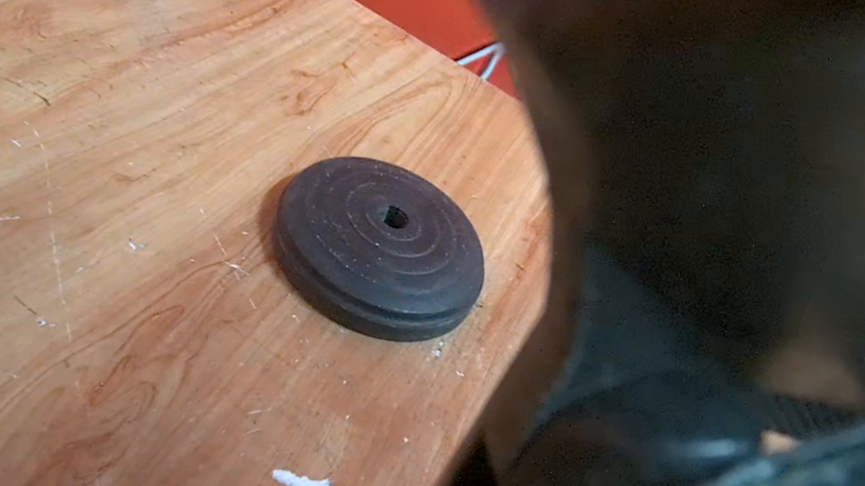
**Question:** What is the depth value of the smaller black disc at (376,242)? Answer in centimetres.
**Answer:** 28.6 centimetres

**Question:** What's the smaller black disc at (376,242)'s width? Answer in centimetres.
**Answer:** 10.6 centimetres

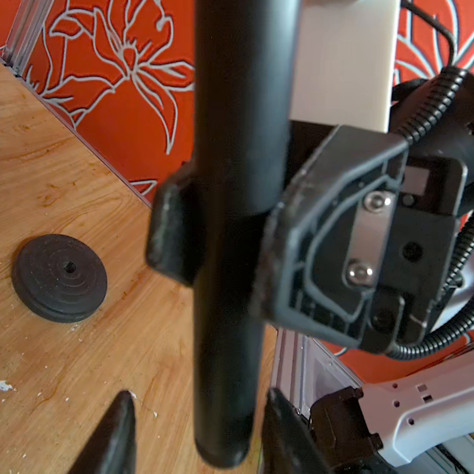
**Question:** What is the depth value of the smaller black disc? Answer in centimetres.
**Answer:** 40.3 centimetres

